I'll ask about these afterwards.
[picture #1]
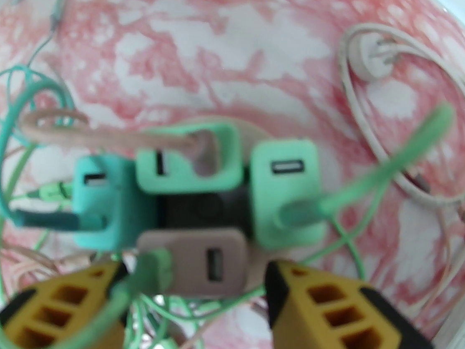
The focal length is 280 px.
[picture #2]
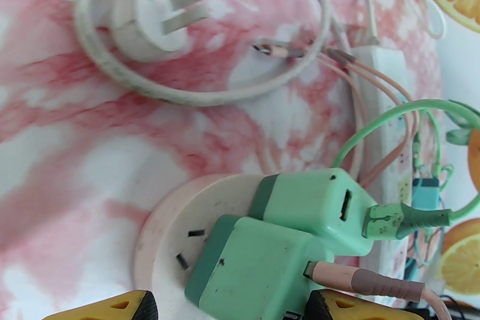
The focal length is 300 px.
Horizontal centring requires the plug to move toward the right.
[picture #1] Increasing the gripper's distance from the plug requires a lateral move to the left.
